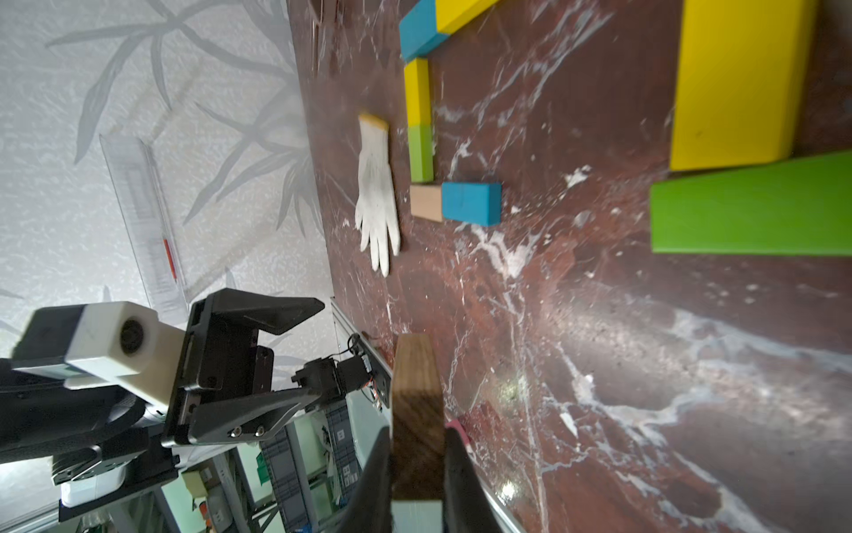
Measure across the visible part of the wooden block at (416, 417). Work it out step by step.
True size ~ 1.4 cm
Opposite edges: (392, 417), (443, 417)
Size in pixels = 443 - 392 = 51 px
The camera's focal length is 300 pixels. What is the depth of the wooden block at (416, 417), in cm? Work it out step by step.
Distance = focal length * true size / size in pixels = 300 * 1.4 / 51 = 8.2 cm
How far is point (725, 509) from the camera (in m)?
0.146
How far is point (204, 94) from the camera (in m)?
0.661
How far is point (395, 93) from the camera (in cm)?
33.6
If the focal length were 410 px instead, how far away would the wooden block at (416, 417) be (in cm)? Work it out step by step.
Distance = focal length * true size / size in pixels = 410 * 1.4 / 51 = 11.3 cm
